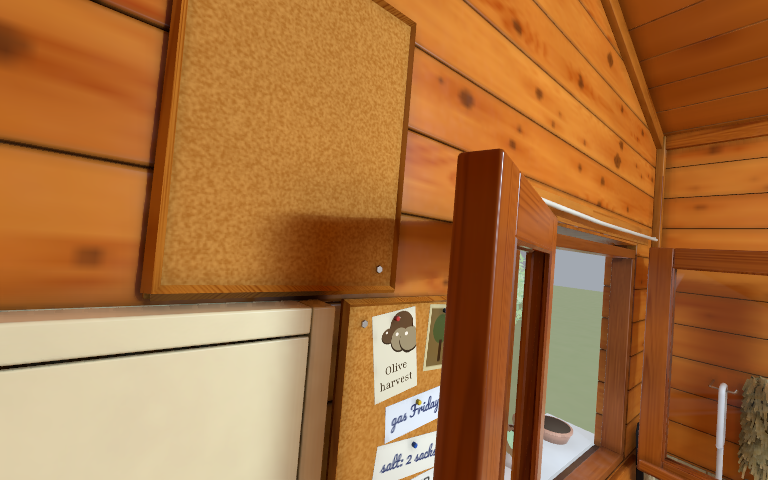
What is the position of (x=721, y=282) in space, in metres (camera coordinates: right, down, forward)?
(1.332, 0.168, 1.249)

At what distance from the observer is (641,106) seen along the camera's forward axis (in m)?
1.248

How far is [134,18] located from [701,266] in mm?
1582

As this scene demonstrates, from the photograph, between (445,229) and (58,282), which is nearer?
(58,282)

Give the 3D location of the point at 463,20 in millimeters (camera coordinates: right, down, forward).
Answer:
(144, -399, 575)

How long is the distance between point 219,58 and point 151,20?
6.0 centimetres

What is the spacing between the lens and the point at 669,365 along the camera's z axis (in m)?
1.144

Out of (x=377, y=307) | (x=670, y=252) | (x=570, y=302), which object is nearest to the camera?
(x=377, y=307)

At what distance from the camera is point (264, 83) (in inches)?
13.91

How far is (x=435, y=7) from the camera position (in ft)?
1.737

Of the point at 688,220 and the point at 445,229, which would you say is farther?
the point at 688,220

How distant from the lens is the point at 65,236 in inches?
10.46

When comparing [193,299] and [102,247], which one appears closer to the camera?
[102,247]

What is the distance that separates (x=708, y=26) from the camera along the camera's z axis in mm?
982

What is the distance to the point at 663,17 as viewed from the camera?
1002 millimetres

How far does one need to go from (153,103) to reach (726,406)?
1.855m

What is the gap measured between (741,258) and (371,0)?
1.368 m

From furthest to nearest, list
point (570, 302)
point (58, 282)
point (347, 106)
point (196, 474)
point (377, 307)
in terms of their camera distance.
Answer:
point (570, 302)
point (377, 307)
point (347, 106)
point (196, 474)
point (58, 282)

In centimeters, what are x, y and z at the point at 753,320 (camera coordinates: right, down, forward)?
(137.5, 29.9, 117.7)

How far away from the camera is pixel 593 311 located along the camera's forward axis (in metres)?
14.237

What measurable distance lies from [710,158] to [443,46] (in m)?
1.455

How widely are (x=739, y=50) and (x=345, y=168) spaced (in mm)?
1423

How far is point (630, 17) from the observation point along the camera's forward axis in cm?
103.3
